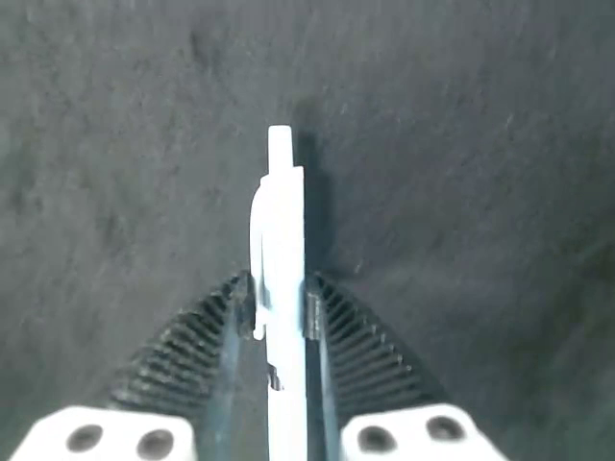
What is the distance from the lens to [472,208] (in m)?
0.121

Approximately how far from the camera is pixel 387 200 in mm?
121

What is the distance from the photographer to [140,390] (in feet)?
0.281

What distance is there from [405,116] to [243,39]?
0.148ft

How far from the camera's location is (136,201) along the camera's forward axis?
12.4cm

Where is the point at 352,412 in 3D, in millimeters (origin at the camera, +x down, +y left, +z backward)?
(35, -7, -84)

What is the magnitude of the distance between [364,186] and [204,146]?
45mm

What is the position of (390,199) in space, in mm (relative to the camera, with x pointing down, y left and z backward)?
(-9, -21, -121)

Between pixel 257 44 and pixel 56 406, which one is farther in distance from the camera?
pixel 56 406

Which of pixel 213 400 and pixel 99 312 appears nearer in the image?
pixel 213 400

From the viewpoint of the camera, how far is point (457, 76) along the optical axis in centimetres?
10.8

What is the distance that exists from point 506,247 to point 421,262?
24mm

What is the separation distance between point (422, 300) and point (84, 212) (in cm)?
10.3

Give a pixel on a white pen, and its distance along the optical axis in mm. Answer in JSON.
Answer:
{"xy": [280, 202], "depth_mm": 113}

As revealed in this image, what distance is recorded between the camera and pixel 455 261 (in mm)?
127

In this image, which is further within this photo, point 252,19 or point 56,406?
point 56,406

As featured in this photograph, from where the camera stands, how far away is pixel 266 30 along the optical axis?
0.106 metres

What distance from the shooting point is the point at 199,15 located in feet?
0.346
